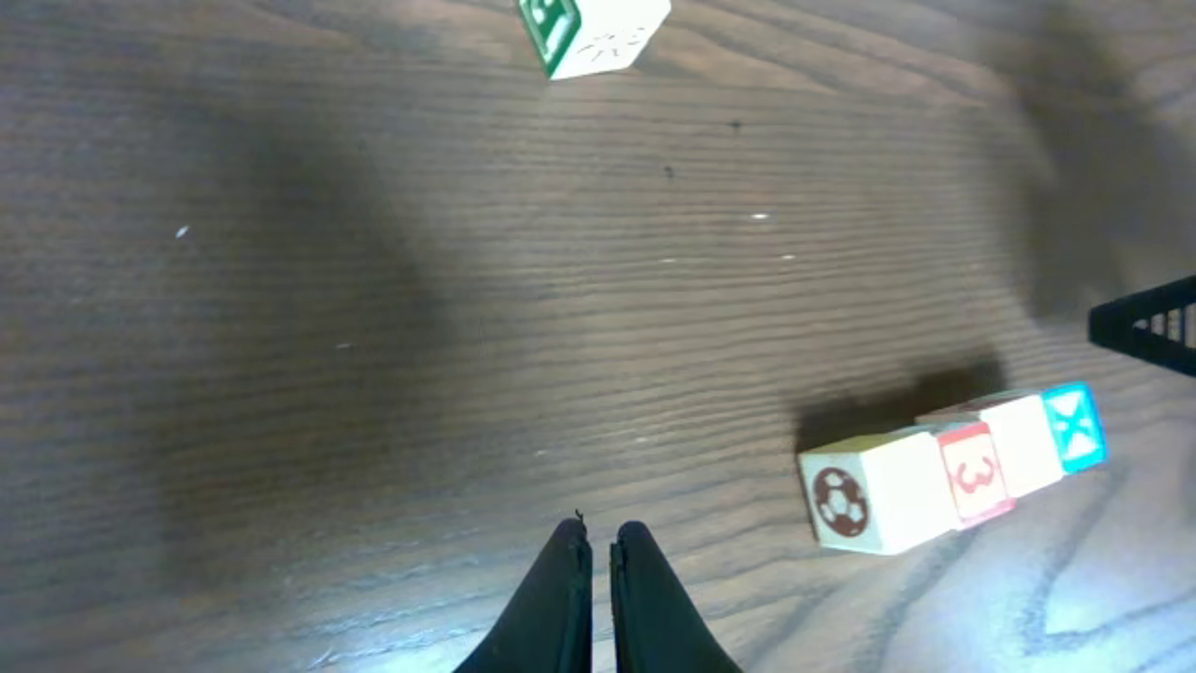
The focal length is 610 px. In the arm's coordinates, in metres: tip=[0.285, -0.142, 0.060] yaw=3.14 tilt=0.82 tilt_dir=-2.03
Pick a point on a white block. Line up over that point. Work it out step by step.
White block: at (879, 492)
Going straight down, the gripper lands at: (481, 530)
Gap right in the image ≈ 0.110 m
Gap up in the image ≈ 0.011 m
Image right, in the arm's axes = (cos(yaw), sin(yaw)) = (cos(3.14), sin(3.14)) = (-1.000, 0.002)
Image up, in the arm's axes = (-sin(yaw), cos(yaw)) = (-0.002, -1.000)
Move = gap right * image right + gap up * image up = 0.110 * (-1.000, 0.002) + 0.011 * (-0.002, -1.000) = (-0.110, -0.011) m
New position = tip + move = (0.285, -0.142) + (-0.110, -0.011) = (0.175, -0.153) m
Distance to move = sqrt((-0.110)^2 + (-0.011)^2) = 0.111 m
Lined up already (within 0.02 m)? 0.111 >= 0.02, so no
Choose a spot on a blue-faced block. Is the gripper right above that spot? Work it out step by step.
Blue-faced block: at (1069, 400)
Going straight down, the gripper lands at: (481, 530)
Gap right in the image ≈ 0.207 m
Gap up in the image ≈ 0.044 m
Image right, in the arm's axes = (cos(yaw), sin(yaw)) = (cos(3.14), sin(3.14)) = (-1.000, 0.002)
Image up, in the arm's axes = (-sin(yaw), cos(yaw)) = (-0.002, -1.000)
Move = gap right * image right + gap up * image up = 0.207 * (-1.000, 0.002) + 0.044 * (-0.002, -1.000) = (-0.207, -0.044) m
New position = tip + move = (0.285, -0.142) + (-0.207, -0.044) = (0.078, -0.186) m
Distance to move = sqrt((-0.207)^2 + (-0.044)^2) = 0.212 m
Lined up (within 0.02 m)? 0.212 >= 0.02, so no
